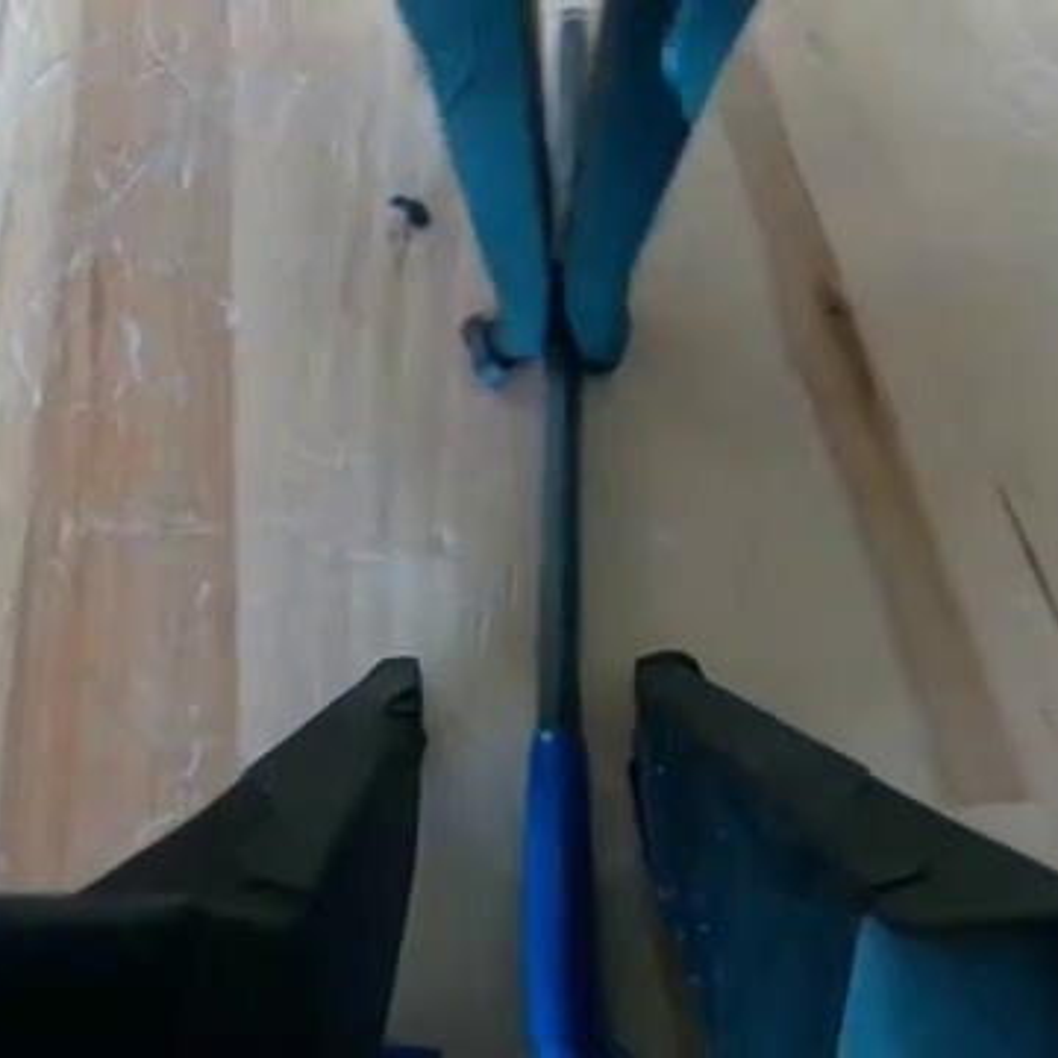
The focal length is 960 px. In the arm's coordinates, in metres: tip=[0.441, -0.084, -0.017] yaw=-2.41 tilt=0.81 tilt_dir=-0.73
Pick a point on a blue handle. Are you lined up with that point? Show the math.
Blue handle: pixel (568, 980)
Spot straight below the gripper: (541, 703)
Error right in the picture ≈ 0.002 m
Error up in the picture ≈ -0.030 m
Picture right, in the arm's axes = (cos(yaw), sin(yaw)) = (cos(-2.41), sin(-2.41)) = (-0.744, -0.668)
Picture up, in the arm's axes = (-sin(yaw), cos(yaw)) = (0.668, -0.744)
Move = error right · picture right + error up · picture up = 0.002 · (-0.744, -0.668) + (-0.030) · (0.668, -0.744) = (-0.022, 0.021) m
Goal = tip + move = (0.441, -0.084) + (-0.022, 0.021) = (0.419, -0.063) m
Distance to move = √((-0.022)² + 0.021²) = 0.030 m
Lined up (within 0.02 m)? 0.030 ≥ 0.02, so no
